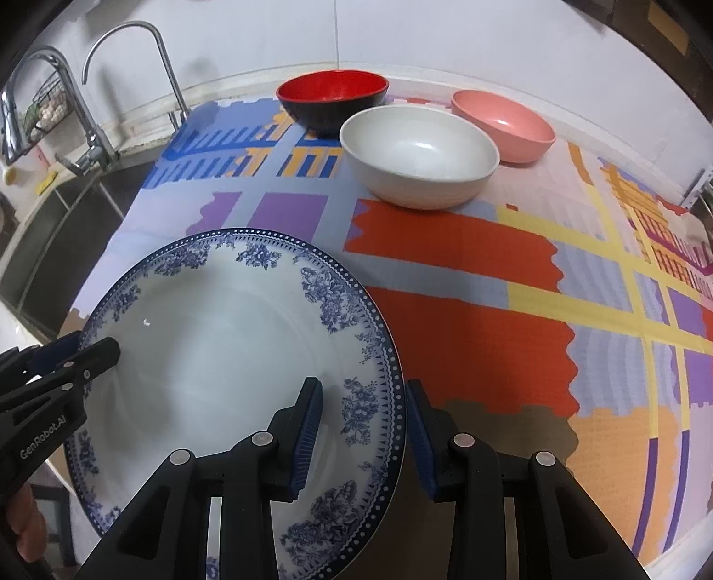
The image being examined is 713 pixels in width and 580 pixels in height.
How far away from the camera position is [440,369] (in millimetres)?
154

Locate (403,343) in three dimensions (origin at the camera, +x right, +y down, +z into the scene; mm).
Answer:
(27, 31, 163)

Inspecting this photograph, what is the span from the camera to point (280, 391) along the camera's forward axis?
0.13m

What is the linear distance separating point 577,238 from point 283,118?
37.0cm

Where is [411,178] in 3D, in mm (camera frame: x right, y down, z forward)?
(34, -69, 164)

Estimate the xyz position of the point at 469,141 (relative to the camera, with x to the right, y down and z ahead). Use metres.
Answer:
(0.098, -0.133, 0.211)

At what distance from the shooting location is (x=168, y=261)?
0.496 ft

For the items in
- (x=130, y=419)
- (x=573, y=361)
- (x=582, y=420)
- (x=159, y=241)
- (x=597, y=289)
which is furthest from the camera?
(x=159, y=241)

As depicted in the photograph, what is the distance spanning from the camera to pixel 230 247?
0.15 meters

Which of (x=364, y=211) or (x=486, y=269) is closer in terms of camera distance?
(x=486, y=269)

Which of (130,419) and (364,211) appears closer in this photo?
(130,419)

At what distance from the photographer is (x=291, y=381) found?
0.13 metres

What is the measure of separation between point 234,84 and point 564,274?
1.647ft

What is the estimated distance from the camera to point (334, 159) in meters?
0.26

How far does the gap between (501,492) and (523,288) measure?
166 millimetres

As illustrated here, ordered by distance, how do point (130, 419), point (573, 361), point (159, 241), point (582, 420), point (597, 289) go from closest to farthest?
point (130, 419)
point (582, 420)
point (573, 361)
point (597, 289)
point (159, 241)

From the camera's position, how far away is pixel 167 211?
237 millimetres

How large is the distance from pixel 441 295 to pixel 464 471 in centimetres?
12.9

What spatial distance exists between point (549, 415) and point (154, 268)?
10.56 inches

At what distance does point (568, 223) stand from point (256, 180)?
0.31 meters

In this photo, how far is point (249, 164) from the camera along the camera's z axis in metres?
0.26

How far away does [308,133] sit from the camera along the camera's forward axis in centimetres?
29.0
